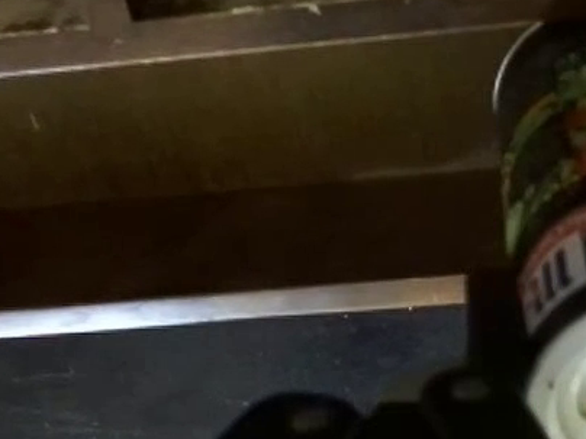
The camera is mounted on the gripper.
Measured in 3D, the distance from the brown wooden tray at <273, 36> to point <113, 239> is 0.077 metres.
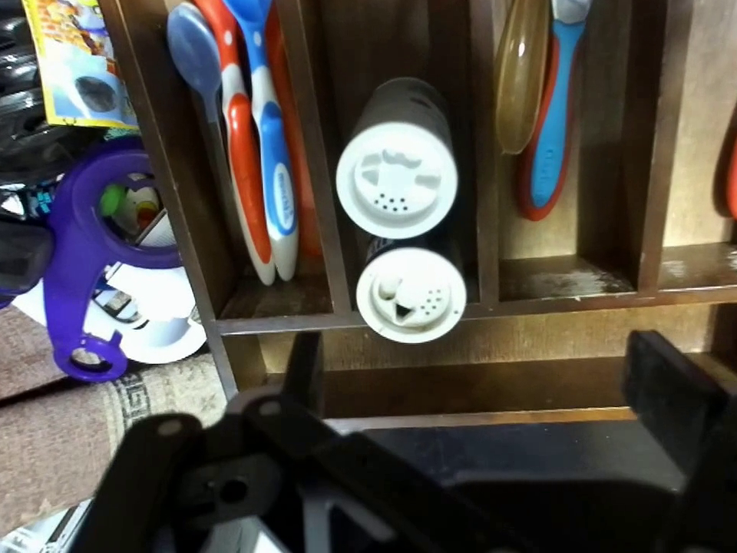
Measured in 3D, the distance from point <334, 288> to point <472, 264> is 0.066 metres.
